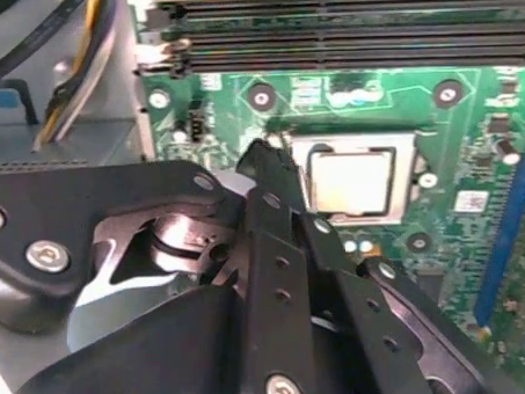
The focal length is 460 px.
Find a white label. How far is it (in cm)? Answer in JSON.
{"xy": [469, 202], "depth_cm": 21.2}
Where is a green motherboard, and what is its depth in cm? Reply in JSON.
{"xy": [408, 92], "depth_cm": 18.8}
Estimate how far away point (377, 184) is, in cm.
20.5
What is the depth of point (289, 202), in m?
0.133
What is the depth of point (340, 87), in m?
0.190
